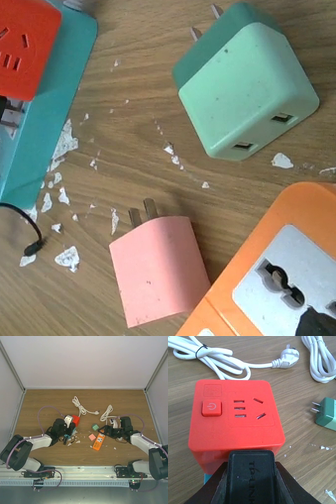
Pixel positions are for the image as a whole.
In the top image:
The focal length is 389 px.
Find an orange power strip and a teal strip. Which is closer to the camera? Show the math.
Orange power strip: pixel (264, 330), depth: about 12.2 cm
Teal strip: pixel (42, 92), depth: about 25.9 cm
Depths: 12.2 < 25.9
Closer to the camera: orange power strip
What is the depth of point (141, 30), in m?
0.220
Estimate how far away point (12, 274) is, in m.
0.356
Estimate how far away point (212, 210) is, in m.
0.178
